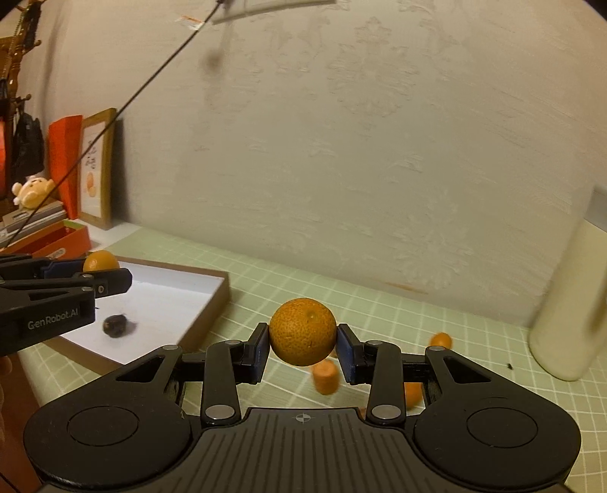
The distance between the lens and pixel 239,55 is 42.9 cm.
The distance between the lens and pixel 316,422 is 5.6 cm.
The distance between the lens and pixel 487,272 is 40.6 cm.
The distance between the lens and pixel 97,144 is 63.1 cm.
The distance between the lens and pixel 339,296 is 45.6 cm.
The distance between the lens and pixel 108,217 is 67.7 cm.
